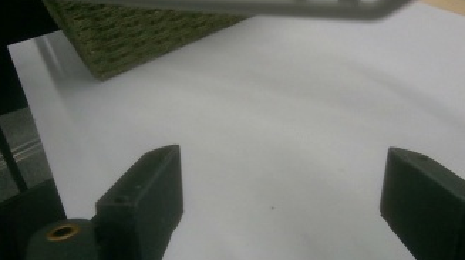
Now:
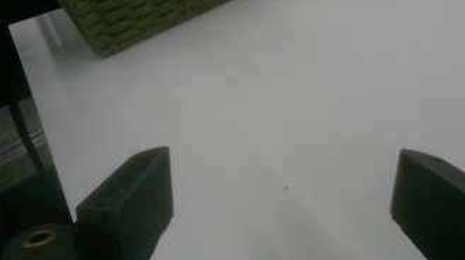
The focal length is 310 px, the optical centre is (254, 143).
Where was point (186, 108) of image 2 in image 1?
[181, 131]
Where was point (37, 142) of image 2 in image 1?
[20, 157]
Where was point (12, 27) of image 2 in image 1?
[11, 47]
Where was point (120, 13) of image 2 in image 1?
[119, 40]
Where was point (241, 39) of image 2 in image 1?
[232, 66]
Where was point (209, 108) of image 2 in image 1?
[202, 132]
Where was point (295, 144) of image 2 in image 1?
[280, 167]
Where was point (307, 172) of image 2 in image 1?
[292, 193]
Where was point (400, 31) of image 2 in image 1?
[376, 64]
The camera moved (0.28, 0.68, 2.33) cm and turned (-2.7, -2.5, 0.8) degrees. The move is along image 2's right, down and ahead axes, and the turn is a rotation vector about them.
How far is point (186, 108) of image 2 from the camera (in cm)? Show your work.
Same point in image 1: (181, 131)
Lens distortion: small
Corrected for the turn = (181, 131) rotated by (2.7, 2.5, -0.8) degrees = (195, 117)
Shift in x = 195 − 186 = 9 px, too small to triangulate
Depth ≈ 27.3 cm
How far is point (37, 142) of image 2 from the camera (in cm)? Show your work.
Same point in image 1: (20, 157)
Lens distortion: small
Corrected for the turn = (20, 157) rotated by (2.7, 2.5, -0.8) degrees = (41, 145)
Shift in x = 41 − 37 = 4 px, too small to triangulate
Depth ≈ 107.0 cm
